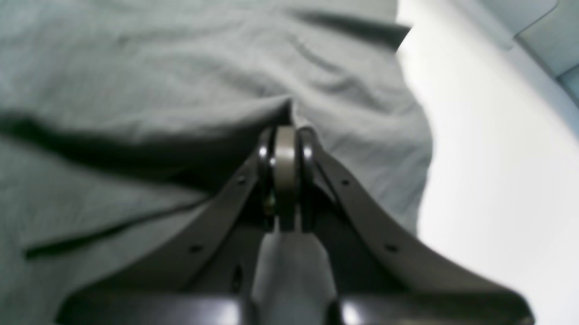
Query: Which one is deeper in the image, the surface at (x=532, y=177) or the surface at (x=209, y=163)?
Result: surface at (x=532, y=177)
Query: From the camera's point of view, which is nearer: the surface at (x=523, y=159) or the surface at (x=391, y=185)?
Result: surface at (x=391, y=185)
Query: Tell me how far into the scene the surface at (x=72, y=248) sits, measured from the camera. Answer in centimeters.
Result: 11.4
